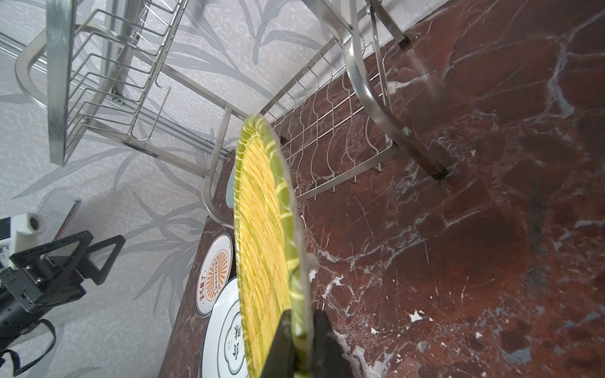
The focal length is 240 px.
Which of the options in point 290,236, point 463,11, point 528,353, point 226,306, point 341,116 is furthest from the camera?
point 226,306

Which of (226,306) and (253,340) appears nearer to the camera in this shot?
(253,340)

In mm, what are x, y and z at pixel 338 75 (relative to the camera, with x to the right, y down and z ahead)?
(73, -223, 503)

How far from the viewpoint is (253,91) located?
0.642m

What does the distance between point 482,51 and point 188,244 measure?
0.894m

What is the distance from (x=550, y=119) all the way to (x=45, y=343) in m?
1.027

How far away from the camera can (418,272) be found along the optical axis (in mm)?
255

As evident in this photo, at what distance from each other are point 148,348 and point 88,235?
564mm

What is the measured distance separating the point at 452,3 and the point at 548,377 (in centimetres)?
40.3

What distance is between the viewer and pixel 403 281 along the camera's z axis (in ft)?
0.865

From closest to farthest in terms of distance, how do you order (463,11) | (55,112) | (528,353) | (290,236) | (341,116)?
(290,236) → (528,353) → (55,112) → (463,11) → (341,116)

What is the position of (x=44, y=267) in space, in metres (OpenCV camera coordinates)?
(-0.342, 0.096, 0.319)

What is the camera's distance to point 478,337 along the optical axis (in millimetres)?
203

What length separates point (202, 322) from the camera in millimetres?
579

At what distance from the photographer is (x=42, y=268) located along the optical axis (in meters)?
0.317

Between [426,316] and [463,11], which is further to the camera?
[463,11]

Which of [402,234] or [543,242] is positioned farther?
[402,234]

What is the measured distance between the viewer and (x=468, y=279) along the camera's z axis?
0.221 m

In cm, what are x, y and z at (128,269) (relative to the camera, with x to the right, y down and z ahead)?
(-52.3, 22.5, 73.0)

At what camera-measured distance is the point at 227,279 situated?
1.743 feet

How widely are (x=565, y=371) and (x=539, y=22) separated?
0.293 metres

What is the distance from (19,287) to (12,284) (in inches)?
0.43

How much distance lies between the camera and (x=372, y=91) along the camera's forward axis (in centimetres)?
20.3
